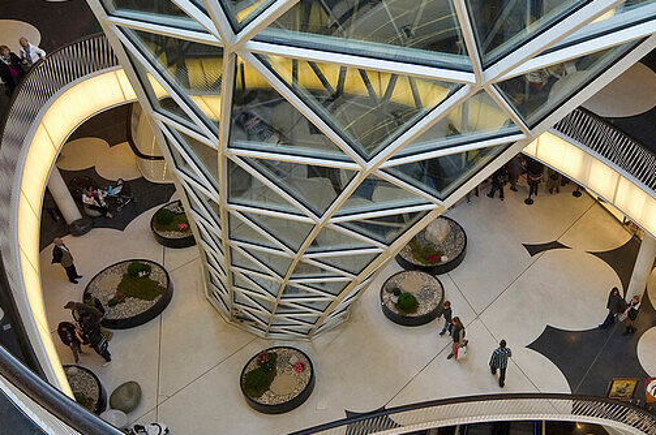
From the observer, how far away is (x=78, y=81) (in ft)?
68.5

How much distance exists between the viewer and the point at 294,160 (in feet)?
41.5

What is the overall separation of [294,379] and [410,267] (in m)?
5.00

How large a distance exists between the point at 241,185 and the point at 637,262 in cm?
1216

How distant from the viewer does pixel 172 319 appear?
21.8 metres

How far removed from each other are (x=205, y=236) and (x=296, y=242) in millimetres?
3082

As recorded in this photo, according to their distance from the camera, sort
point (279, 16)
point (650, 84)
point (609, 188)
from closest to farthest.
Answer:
point (279, 16)
point (609, 188)
point (650, 84)

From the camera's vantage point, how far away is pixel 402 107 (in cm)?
1102

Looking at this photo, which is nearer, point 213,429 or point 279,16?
point 279,16

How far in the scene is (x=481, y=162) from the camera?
42.6 feet

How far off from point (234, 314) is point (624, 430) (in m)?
10.6

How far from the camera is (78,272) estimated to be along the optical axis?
22940mm

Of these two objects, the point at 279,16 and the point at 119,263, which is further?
the point at 119,263

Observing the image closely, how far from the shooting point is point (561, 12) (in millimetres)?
8292

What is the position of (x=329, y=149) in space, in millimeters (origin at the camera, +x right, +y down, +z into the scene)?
(83, -1086, 12500)

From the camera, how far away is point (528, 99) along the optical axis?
10.7 metres

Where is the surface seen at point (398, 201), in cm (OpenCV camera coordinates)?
(136, -30, 1421)

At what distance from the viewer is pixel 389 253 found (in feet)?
54.0

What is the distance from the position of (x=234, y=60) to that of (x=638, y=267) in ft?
47.2

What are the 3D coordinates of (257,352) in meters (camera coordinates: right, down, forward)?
(-1.77, 3.63, 20.89)

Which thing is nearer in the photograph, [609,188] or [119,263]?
[609,188]

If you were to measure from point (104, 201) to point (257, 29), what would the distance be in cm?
1607

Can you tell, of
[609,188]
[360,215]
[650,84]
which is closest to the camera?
[360,215]
